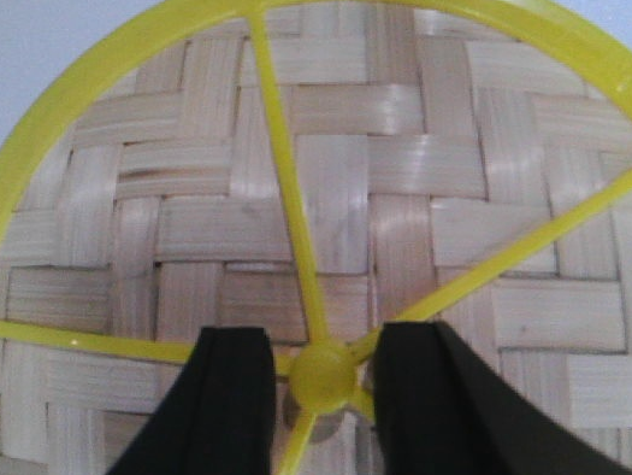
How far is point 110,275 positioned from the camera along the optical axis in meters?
0.148

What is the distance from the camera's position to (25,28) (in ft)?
1.031

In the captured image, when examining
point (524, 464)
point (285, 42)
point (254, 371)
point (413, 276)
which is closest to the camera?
point (524, 464)

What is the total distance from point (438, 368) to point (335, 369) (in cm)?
3.3

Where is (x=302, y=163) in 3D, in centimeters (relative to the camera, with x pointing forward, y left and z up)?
(14.4, 0.3, 1.8)

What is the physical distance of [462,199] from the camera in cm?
13.9

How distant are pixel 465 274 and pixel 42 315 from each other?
10.5 cm

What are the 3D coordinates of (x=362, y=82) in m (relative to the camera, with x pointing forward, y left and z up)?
(0.150, -0.012, 0.039)

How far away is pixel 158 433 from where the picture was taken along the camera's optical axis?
0.083 metres

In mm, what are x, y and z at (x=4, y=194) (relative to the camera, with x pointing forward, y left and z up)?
(162, 85, 12)

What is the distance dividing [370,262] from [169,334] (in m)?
0.050

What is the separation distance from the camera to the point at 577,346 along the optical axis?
0.135 metres

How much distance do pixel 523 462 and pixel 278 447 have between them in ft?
0.244

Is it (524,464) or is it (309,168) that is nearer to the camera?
(524,464)

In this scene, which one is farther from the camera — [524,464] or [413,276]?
[413,276]

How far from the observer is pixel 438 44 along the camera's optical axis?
0.498 ft

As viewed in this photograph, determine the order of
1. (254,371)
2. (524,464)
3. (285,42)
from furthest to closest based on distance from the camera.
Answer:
(285,42) > (254,371) > (524,464)

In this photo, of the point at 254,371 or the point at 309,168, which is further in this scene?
the point at 309,168

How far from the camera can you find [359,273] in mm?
135

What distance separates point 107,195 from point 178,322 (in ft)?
0.129

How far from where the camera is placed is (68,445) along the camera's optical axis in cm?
14.8

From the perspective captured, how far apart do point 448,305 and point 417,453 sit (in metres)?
0.056

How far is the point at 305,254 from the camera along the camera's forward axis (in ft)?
0.452
